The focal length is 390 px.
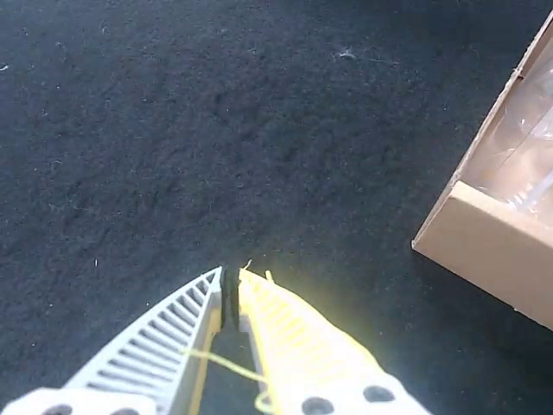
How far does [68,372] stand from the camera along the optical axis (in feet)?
0.598

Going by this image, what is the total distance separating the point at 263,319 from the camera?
0.102 metres

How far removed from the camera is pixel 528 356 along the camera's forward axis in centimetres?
18.0

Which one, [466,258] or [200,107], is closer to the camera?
[466,258]

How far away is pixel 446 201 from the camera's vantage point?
158 millimetres

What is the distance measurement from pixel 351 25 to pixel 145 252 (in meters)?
0.213

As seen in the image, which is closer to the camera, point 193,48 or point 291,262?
point 291,262

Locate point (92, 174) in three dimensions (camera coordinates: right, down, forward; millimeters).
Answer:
(-104, -17, 235)

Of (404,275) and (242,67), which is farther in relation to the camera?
(242,67)

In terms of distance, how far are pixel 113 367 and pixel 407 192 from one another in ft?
0.595

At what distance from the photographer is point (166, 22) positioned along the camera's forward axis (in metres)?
0.297

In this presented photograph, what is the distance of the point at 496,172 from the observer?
0.212 m

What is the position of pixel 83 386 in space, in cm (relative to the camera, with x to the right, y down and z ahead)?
(-3.6, 3.6, 7.7)

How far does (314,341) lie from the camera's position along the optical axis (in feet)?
0.307

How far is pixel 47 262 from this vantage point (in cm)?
20.9

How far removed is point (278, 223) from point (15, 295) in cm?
14.0

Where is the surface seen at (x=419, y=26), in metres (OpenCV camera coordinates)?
(0.110, -0.126, 0.282)

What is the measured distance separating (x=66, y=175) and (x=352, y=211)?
0.554 ft

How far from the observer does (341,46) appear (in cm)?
27.7

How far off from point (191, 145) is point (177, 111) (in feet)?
0.097

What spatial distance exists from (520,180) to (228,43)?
0.206 metres
